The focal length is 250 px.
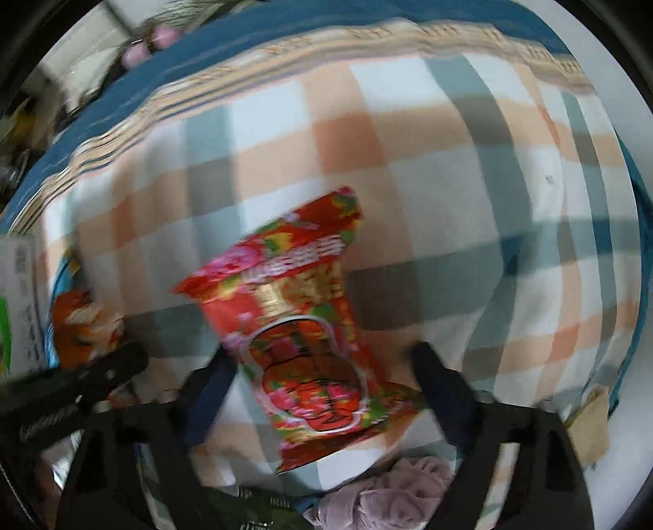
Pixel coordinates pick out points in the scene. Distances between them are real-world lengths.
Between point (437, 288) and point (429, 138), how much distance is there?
66 mm

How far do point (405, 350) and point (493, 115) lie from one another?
124mm

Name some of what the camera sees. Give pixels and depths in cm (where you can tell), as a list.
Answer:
- red snack packet (303, 338): 8.8 cm
- checked cloth (428, 171): 9.3 cm
- tan cardboard scrap (590, 432)

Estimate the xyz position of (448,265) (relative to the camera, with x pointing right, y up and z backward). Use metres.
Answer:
(0.051, 0.005, -0.094)

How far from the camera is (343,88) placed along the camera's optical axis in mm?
98

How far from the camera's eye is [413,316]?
99mm

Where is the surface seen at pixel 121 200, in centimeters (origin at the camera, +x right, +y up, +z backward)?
(-12.5, 4.7, -11.2)

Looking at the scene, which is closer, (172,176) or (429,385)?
(429,385)

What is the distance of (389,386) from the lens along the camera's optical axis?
9.9 centimetres

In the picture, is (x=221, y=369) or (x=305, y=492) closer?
(x=221, y=369)

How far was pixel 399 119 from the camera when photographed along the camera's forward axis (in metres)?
0.10

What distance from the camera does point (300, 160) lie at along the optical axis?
0.10 m

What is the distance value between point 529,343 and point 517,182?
93 millimetres

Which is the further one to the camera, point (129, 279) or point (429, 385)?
point (129, 279)

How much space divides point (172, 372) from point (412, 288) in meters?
0.13

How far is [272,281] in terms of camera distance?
0.08 metres

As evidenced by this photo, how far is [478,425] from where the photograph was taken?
54 millimetres

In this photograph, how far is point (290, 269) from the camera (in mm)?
84
